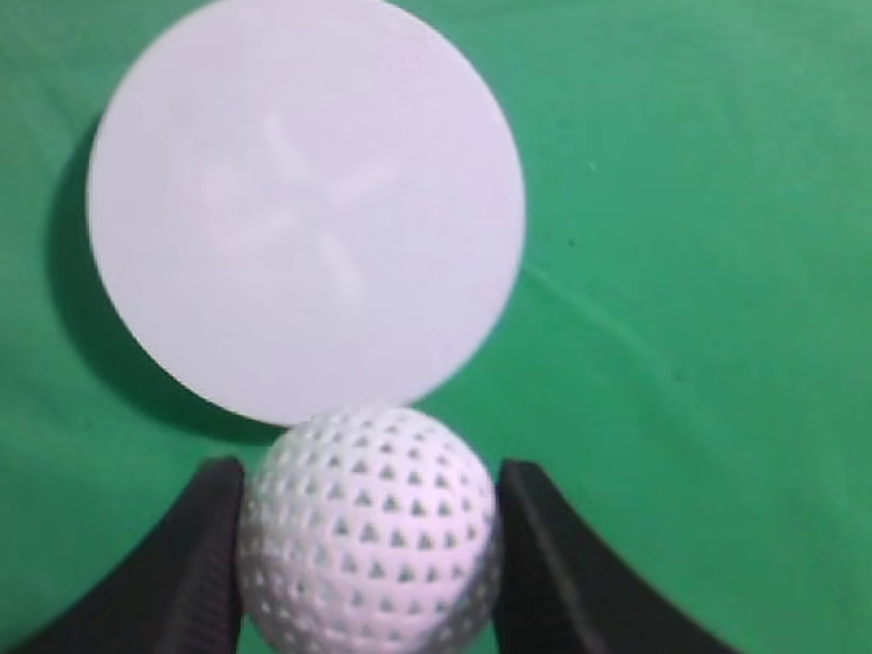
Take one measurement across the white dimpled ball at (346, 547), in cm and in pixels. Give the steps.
Actual size ≈ 3.5 cm
Opposite edges: (238, 547), (499, 547)
Size in pixels = 499 - 238 = 261 px
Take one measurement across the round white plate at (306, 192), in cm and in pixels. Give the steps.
Actual size ≈ 11.9 cm
Opposite edges: (91, 238), (518, 164)
Size in pixels = √((518 - 91)² + (238 - 164)²) = 433 px
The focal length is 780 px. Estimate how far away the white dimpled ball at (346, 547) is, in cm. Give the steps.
Depth = focal length · actual size / size in pixels = 780 · 3.5 / 261 = 10.5 cm
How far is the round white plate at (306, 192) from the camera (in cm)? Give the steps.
Depth = focal length · actual size / size in pixels = 780 · 11.9 / 433 = 21.4 cm
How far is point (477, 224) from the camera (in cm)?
21.7
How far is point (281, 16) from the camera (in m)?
0.215
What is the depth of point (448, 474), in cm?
10.5
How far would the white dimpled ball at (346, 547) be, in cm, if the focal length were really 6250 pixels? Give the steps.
Depth = focal length · actual size / size in pixels = 6250 · 3.5 / 261 = 83.8 cm
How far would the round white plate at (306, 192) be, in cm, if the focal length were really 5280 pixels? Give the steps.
Depth = focal length · actual size / size in pixels = 5280 · 11.9 / 433 = 145.1 cm
